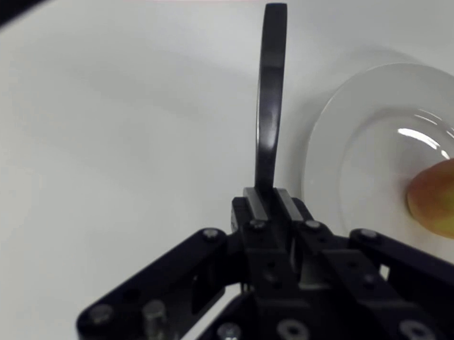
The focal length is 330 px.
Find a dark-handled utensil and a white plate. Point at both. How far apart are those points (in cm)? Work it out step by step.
Dark-handled utensil: at (270, 94), depth ≈ 14.9 cm
White plate: at (325, 157), depth ≈ 26.7 cm
Gap across the image ≈ 7.4 cm
Depth gap = 26.7 − 14.9 = 11.8 cm
Straight-line distance = √(gap across the image² + depth gap²) = √(7.4² + 11.8²) = 13.9 cm
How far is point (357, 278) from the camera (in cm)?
9.0
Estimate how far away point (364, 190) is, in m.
0.285
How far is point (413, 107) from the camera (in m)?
0.308
